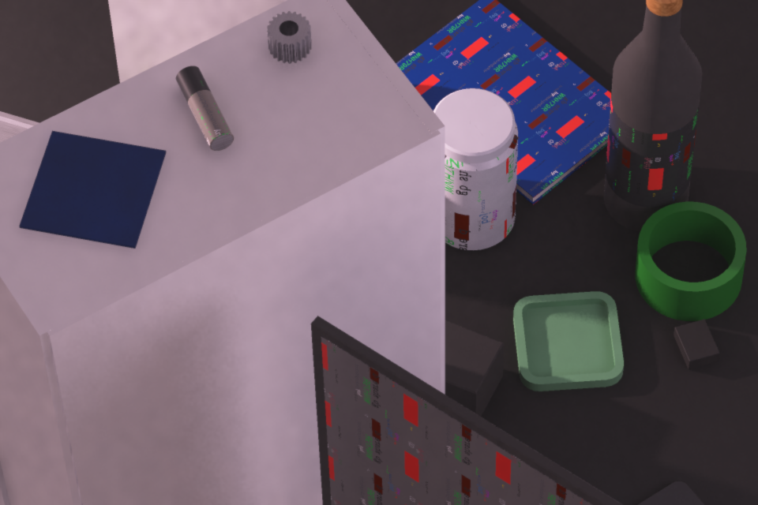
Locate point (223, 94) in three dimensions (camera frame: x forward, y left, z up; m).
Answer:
(2.235, 0.110, 0.112)

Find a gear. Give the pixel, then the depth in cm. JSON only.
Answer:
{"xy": [289, 37], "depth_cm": 223.5}

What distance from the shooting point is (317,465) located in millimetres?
2479

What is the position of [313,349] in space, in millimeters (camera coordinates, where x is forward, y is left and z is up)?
(2224, 46, -69)

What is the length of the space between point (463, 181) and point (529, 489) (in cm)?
60.4

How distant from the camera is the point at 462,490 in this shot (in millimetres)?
2235

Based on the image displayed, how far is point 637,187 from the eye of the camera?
9.096 feet

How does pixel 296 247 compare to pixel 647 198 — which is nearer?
pixel 296 247

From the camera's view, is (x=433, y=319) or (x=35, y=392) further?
(x=433, y=319)

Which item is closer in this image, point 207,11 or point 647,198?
point 207,11

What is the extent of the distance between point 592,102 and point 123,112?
30.16 inches

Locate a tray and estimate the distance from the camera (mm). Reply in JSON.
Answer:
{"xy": [568, 341], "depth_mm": 2762}

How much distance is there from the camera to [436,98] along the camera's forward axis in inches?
114.15

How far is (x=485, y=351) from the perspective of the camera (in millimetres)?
2695

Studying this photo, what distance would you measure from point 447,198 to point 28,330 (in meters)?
0.684

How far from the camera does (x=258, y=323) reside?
226.6 cm

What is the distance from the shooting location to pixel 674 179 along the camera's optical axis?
9.082ft

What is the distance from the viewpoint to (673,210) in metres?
2.782

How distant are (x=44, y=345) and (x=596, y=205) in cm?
83.1
